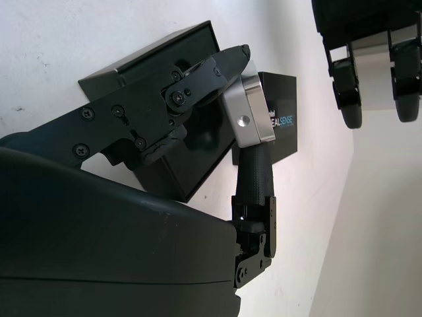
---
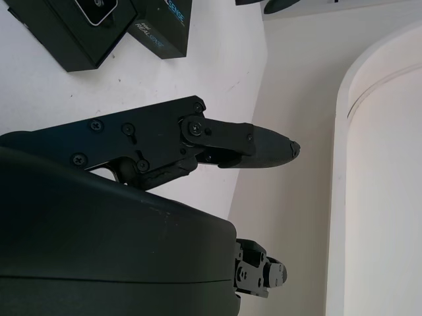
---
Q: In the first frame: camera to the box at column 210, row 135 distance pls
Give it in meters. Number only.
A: 0.176
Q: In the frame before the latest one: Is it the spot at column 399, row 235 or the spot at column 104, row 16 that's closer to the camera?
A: spot at column 104, row 16
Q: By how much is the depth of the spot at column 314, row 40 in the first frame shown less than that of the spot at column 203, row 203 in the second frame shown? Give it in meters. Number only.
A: 0.089
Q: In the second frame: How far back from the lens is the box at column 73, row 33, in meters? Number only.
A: 0.193
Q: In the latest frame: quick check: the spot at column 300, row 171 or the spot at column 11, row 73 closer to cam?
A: spot at column 11, row 73
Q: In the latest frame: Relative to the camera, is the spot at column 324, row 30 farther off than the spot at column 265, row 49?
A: Yes
